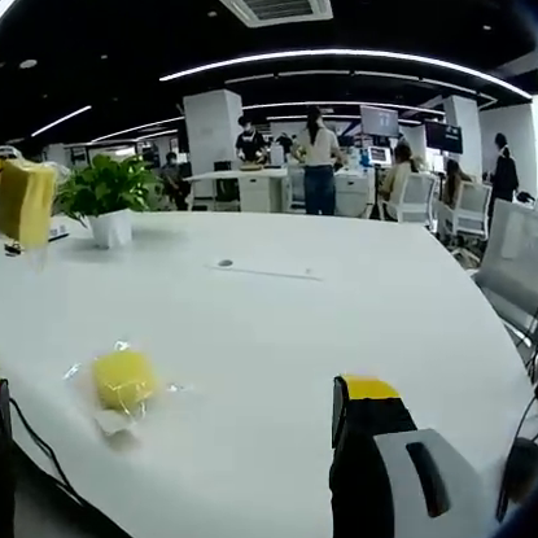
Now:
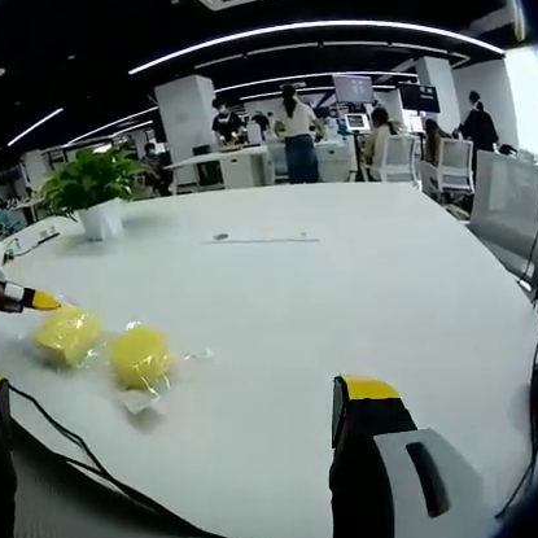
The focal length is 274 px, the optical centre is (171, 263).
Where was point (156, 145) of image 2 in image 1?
[178, 155]
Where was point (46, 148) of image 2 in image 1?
[69, 143]
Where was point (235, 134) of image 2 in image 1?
[258, 153]
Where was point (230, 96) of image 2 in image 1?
[256, 115]
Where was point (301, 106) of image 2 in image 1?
[325, 134]
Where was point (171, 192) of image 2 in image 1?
[187, 204]
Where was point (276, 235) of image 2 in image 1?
[281, 268]
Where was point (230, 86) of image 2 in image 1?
[258, 104]
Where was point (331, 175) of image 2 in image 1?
[347, 206]
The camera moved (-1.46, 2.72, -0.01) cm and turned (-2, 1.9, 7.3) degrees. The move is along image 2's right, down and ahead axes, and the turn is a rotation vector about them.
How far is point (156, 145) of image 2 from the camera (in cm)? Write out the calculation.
Match in image 1: (178, 155)
Lens distortion: too large to triangulate
Depth ≈ 534.3 cm
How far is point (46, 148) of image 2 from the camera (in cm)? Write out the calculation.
Match in image 1: (69, 143)
Lens distortion: too large to triangulate
Depth ≈ 534.6 cm
